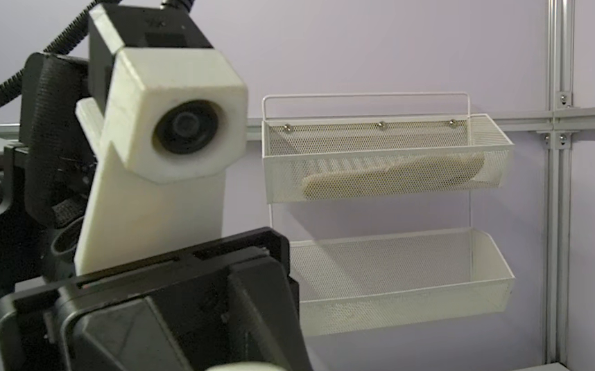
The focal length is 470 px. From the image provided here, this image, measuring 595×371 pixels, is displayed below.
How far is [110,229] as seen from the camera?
17.6cm

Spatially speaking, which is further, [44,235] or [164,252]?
[44,235]

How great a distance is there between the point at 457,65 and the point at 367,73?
0.485ft

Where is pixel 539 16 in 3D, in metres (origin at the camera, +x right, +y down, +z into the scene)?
(0.400, -0.262, 0.715)

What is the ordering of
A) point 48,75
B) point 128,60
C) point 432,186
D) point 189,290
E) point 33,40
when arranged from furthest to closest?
point 33,40 → point 432,186 → point 48,75 → point 189,290 → point 128,60

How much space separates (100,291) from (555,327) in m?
0.801

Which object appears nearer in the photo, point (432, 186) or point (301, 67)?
point (432, 186)

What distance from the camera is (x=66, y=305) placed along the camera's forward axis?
0.159 m

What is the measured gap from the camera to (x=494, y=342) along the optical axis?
2.472 feet

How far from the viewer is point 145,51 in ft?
0.451

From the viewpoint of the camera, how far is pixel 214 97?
14.0cm

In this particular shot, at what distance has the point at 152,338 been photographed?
0.149 m

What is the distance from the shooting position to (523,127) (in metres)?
0.717

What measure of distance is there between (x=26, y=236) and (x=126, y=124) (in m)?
0.156

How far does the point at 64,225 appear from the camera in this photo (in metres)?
0.240

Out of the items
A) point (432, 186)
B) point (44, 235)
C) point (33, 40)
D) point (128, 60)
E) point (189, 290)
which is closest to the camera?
point (128, 60)

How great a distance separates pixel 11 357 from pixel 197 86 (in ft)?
0.320

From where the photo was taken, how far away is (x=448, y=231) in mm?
713

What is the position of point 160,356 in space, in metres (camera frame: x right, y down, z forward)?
(-0.038, 0.047, 0.145)

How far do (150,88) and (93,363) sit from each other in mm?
77

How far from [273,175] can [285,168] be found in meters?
0.016

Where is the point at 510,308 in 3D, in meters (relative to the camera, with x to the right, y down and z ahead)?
(0.370, 0.200, 0.753)

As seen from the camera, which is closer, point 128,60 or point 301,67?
point 128,60
